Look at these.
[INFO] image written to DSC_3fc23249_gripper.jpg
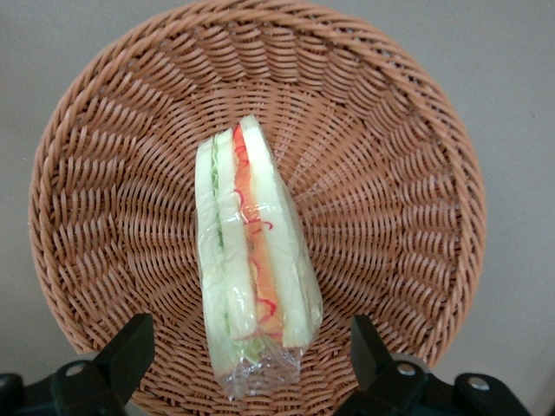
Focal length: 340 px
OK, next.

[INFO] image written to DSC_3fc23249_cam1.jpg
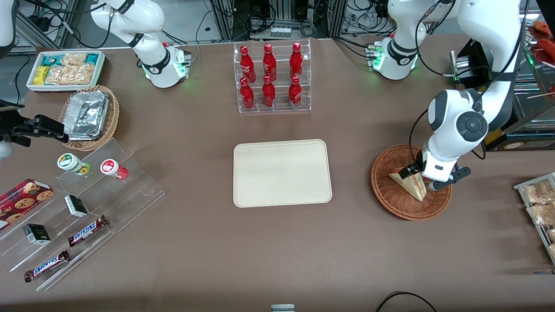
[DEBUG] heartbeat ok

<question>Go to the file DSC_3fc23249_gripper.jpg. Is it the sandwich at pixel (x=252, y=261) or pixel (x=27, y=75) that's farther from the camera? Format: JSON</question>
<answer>{"result": "pixel (x=27, y=75)"}</answer>
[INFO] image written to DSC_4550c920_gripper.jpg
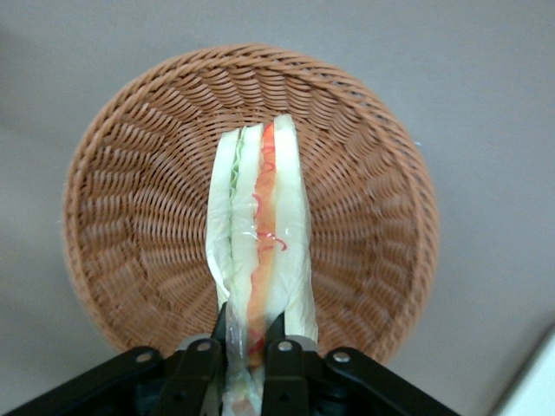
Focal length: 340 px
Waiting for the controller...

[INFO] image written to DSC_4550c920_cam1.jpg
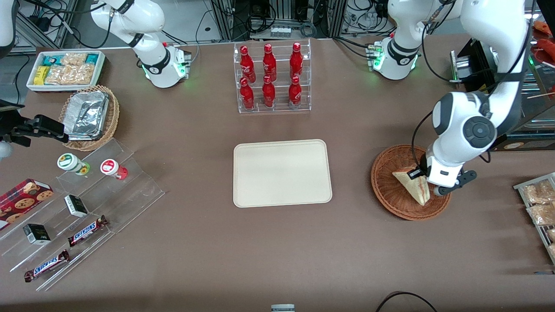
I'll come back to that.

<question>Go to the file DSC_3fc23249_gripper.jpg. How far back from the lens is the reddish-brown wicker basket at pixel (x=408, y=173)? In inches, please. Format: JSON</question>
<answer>{"result_in": 9.2}</answer>
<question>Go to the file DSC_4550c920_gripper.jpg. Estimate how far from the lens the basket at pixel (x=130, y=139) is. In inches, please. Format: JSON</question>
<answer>{"result_in": 10.5}</answer>
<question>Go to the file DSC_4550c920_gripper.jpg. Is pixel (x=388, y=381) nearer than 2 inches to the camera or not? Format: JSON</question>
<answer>{"result": false}</answer>
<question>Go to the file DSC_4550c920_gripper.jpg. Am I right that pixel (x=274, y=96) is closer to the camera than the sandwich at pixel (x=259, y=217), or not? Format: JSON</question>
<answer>{"result": false}</answer>
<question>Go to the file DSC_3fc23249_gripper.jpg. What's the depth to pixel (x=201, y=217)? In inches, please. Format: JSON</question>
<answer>{"result_in": 7.6}</answer>
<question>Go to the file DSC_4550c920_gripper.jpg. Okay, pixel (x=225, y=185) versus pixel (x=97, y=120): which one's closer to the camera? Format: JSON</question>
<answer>{"result": "pixel (x=225, y=185)"}</answer>
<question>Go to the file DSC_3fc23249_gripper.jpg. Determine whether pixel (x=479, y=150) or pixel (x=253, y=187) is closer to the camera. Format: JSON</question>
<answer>{"result": "pixel (x=253, y=187)"}</answer>
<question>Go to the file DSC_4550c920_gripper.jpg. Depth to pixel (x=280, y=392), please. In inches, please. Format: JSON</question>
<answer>{"result_in": 3.4}</answer>
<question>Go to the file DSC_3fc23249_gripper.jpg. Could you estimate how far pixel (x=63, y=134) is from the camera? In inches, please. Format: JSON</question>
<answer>{"result_in": 8.3}</answer>
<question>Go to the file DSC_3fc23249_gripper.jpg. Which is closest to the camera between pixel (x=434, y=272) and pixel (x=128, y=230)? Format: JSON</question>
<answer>{"result": "pixel (x=434, y=272)"}</answer>
